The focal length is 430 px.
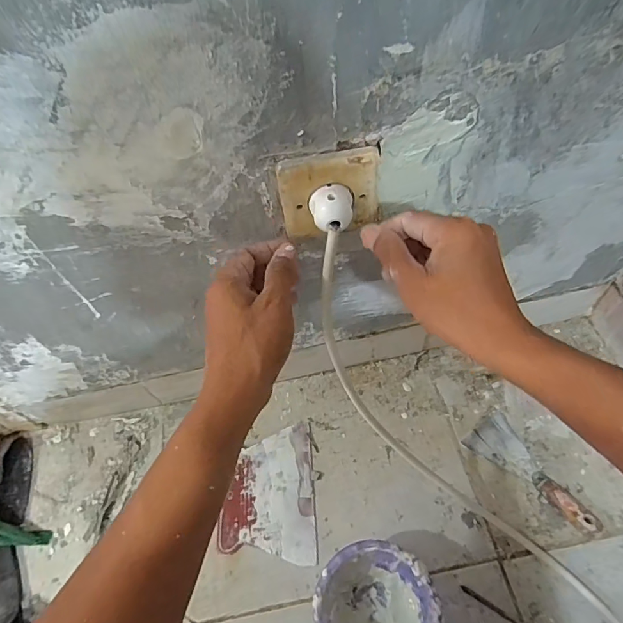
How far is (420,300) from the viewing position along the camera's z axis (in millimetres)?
297

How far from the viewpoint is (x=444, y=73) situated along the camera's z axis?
294 mm

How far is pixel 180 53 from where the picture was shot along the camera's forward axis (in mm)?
256

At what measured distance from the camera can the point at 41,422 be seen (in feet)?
2.107

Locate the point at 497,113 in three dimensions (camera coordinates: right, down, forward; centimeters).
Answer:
(14.1, -15.0, 32.8)

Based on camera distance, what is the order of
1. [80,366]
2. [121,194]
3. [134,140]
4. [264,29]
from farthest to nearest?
[80,366] → [121,194] → [134,140] → [264,29]

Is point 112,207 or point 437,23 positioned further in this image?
point 112,207

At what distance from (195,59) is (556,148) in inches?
11.74

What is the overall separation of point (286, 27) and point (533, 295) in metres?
0.480

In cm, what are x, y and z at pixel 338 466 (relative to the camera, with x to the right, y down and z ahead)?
(3.6, 21.0, 58.5)

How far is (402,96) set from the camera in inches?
11.95

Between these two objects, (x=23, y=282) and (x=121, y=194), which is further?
(x=23, y=282)

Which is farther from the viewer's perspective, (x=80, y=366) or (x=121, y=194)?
(x=80, y=366)

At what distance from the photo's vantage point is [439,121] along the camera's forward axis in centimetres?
32.7

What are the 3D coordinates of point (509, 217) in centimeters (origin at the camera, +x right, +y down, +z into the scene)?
(19.6, -9.3, 42.8)

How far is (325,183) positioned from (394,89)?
0.267ft

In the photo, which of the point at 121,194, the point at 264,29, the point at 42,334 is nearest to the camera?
the point at 264,29

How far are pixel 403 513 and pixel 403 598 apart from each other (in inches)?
3.59

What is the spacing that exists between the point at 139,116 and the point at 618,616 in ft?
2.197

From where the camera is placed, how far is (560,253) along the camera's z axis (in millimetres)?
504

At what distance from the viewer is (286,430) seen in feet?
2.021

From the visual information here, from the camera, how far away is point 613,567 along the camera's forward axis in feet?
1.635

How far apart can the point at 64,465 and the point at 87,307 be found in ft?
1.043
